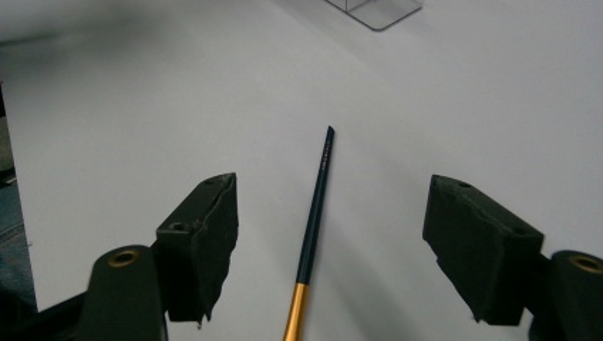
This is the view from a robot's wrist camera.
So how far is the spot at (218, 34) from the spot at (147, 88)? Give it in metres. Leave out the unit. 0.086
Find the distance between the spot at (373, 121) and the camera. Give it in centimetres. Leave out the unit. 21.9
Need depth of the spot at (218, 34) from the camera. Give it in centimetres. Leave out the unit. 30.0
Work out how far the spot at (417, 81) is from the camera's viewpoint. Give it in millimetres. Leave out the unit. 233
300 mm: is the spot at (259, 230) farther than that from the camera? no
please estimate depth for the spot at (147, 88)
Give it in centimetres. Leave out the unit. 27.1
